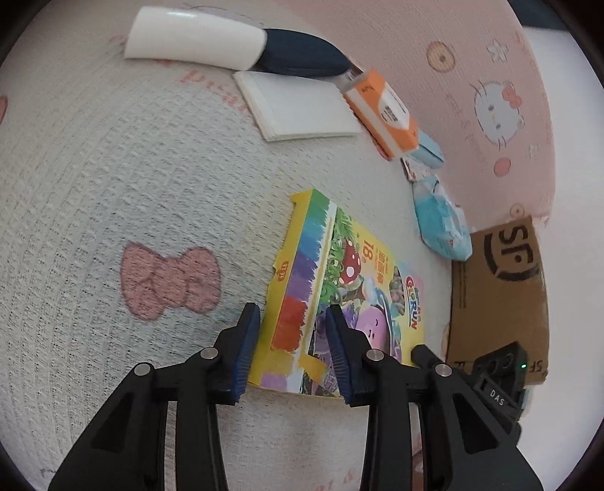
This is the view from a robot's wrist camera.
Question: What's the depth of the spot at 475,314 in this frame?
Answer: about 30.2 centimetres

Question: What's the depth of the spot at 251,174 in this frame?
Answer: about 13.8 centimetres

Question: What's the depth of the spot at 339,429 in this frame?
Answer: about 14.3 centimetres

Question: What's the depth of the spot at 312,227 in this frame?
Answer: about 14.2 centimetres

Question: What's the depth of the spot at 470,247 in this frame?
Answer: about 33.3 centimetres

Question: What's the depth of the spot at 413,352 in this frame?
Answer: about 17.4 centimetres

